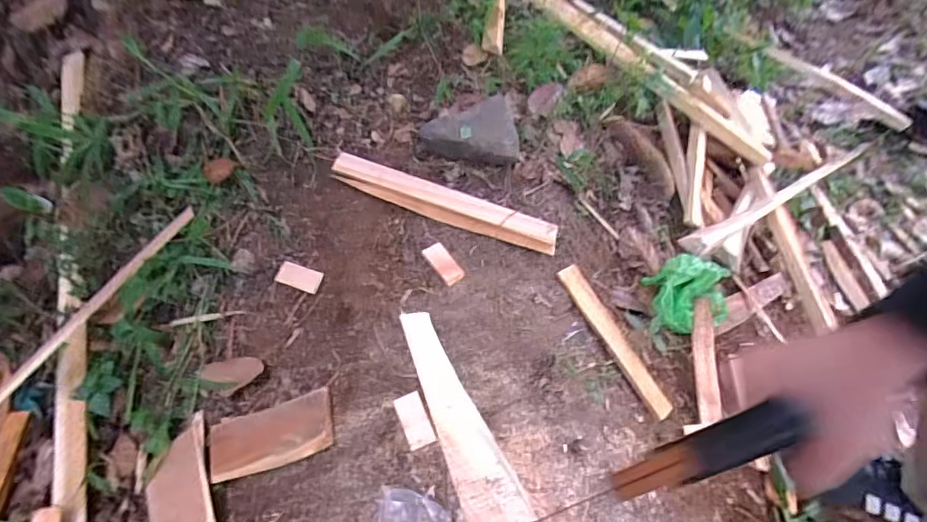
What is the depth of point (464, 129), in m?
0.857
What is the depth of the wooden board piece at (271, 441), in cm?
70.1
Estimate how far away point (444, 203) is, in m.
0.837
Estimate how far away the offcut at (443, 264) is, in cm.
80.4
